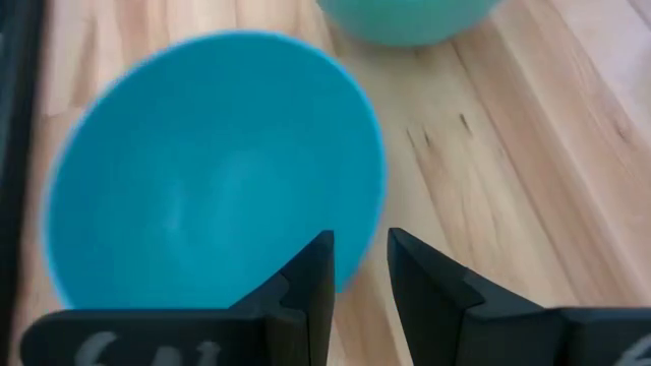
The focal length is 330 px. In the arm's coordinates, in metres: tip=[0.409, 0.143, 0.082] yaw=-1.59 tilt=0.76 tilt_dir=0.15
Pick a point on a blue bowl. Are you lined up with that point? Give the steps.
Blue bowl: pixel (222, 159)
Going straight down, the gripper lands at: (363, 254)
Gap right in the image: about -0.084 m
Gap up in the image: about 0.068 m
Image right, in the arm's axes = (cos(yaw), sin(yaw)) = (cos(-1.59), sin(-1.59)) = (-0.019, -1.000)
Image up, in the arm's axes = (-sin(yaw), cos(yaw)) = (1.000, -0.019)
Move = gap right * image right + gap up * image up = -0.084 * (-0.019, -1.000) + 0.068 * (1.000, -0.019) = (0.070, 0.083) m
Target = tip + move = (0.409, 0.143) + (0.070, 0.083) = (0.479, 0.226) m
Distance to move = sqrt(0.070^2 + 0.083^2) = 0.109 m
Lined up (within 0.02 m)? 0.109 >= 0.02, so no
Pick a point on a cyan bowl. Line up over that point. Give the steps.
Cyan bowl: pixel (388, 21)
Going straight down, the gripper lands at: (363, 254)
Gap right in the image: about 0.020 m
Gap up in the image: about 0.129 m
Image right, in the arm's axes = (cos(yaw), sin(yaw)) = (cos(-1.59), sin(-1.59)) = (-0.019, -1.000)
Image up, in the arm's axes = (-sin(yaw), cos(yaw)) = (1.000, -0.019)
Move = gap right * image right + gap up * image up = 0.020 * (-0.019, -1.000) + 0.129 * (1.000, -0.019) = (0.129, -0.022) m
Target = tip + move = (0.409, 0.143) + (0.129, -0.022) = (0.538, 0.121) m
Distance to move = sqrt(0.129^2 + (-0.022)^2) = 0.131 m
Lined up already (within 0.02 m)? 0.131 >= 0.02, so no
